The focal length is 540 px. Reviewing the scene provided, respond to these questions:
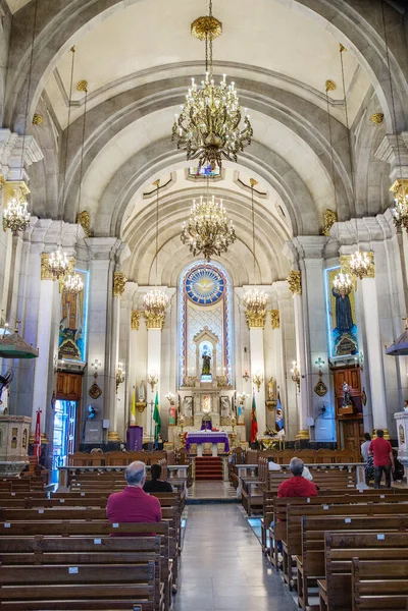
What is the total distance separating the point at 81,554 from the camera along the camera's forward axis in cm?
326

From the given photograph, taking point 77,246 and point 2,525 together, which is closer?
point 2,525

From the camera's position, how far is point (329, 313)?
63.2 feet

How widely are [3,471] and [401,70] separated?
12.8m

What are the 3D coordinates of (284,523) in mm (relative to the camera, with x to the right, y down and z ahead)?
(890, 2431, 6004)

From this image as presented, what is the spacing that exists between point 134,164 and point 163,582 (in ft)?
57.2

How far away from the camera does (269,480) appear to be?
9.06m

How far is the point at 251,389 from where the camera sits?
2584 cm

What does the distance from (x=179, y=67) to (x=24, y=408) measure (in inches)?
462

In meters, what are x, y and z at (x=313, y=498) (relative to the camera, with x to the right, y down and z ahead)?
(1.20, 2.12, 5.93)

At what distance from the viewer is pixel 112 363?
18.9 meters

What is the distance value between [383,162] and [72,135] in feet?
33.5

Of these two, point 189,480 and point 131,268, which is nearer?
point 189,480

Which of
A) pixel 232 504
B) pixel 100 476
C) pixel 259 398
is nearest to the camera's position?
pixel 100 476

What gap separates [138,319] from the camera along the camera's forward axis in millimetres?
26266

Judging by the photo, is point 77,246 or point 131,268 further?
point 131,268

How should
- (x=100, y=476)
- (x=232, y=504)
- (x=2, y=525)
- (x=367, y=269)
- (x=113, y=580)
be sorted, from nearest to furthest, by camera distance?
(x=113, y=580) → (x=2, y=525) → (x=100, y=476) → (x=232, y=504) → (x=367, y=269)

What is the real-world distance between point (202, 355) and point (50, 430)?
1198 cm

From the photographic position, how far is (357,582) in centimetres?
322

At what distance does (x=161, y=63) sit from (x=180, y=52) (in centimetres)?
82

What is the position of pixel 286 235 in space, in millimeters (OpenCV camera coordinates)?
(3837, -3265, 25250)

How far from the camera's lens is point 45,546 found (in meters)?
3.53

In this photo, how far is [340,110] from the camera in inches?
709
